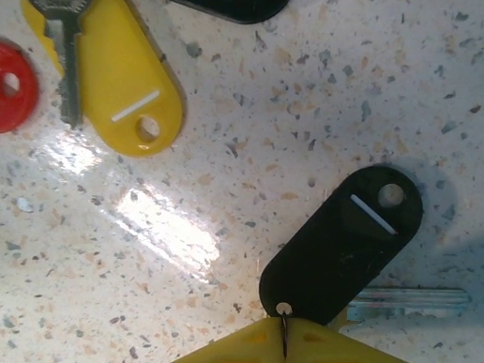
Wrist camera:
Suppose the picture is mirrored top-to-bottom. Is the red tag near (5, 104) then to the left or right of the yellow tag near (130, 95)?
left
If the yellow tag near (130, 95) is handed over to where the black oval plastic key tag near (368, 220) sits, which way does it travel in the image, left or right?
right
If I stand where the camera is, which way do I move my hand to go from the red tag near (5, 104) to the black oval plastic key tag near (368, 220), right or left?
right
